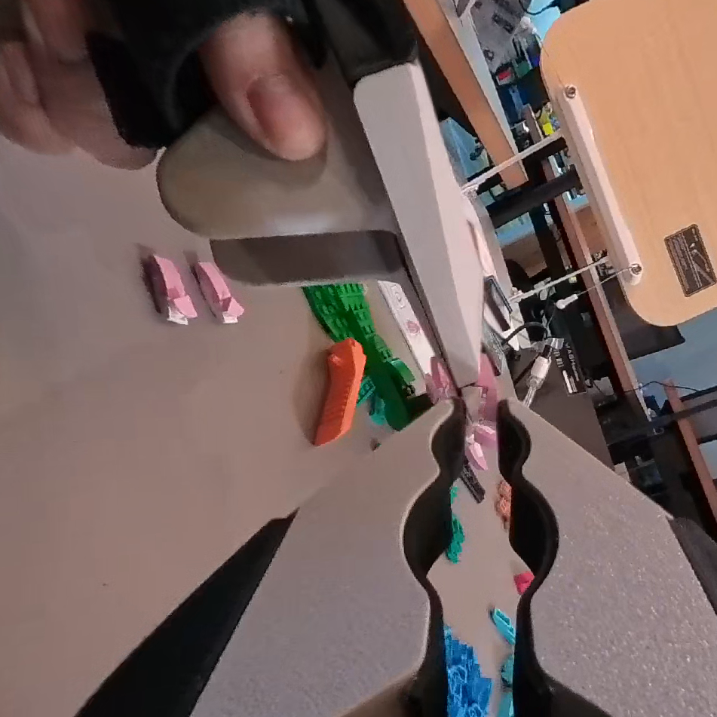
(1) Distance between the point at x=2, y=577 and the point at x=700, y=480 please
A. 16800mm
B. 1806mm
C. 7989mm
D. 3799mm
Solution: B
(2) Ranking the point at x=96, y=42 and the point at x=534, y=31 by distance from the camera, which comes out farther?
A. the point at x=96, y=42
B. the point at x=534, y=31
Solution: B
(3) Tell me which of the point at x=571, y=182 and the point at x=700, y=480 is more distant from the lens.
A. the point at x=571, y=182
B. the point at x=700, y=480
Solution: B
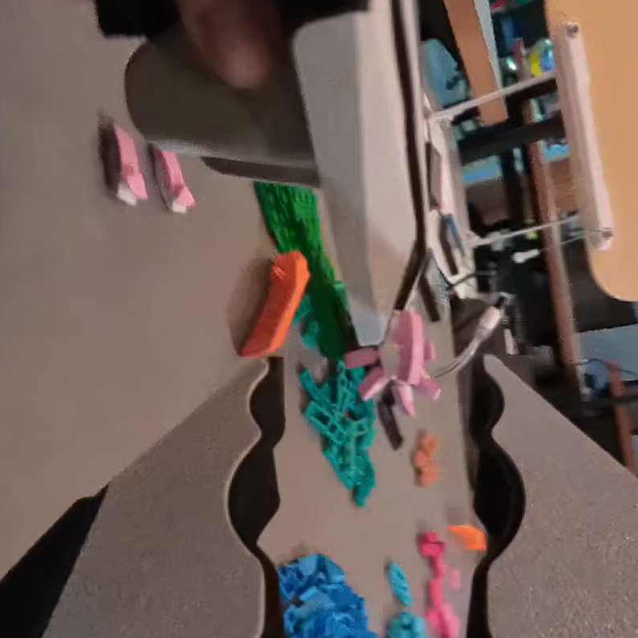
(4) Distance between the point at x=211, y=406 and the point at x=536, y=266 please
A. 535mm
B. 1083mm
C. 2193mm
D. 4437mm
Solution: C
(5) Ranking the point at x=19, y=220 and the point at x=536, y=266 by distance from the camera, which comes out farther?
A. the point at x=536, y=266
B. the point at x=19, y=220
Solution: A
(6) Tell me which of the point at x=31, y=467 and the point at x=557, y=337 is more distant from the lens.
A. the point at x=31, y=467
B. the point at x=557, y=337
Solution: B
